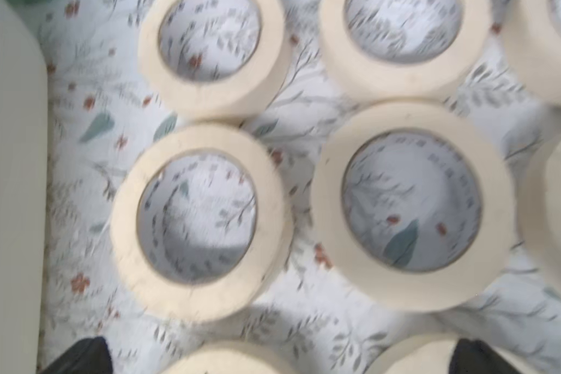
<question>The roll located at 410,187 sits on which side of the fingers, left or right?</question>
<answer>right</answer>
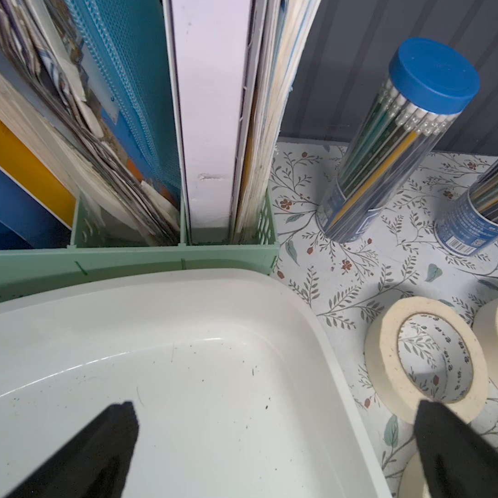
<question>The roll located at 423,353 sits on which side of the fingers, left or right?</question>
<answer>right</answer>
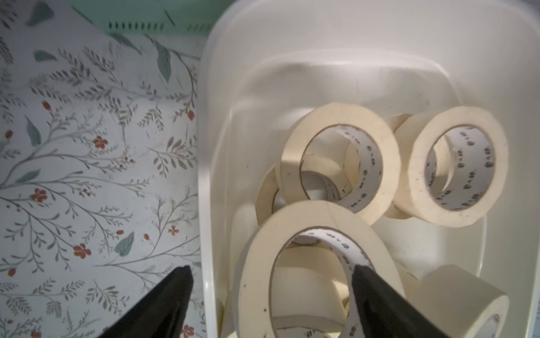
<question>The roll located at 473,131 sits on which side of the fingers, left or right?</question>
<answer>right</answer>
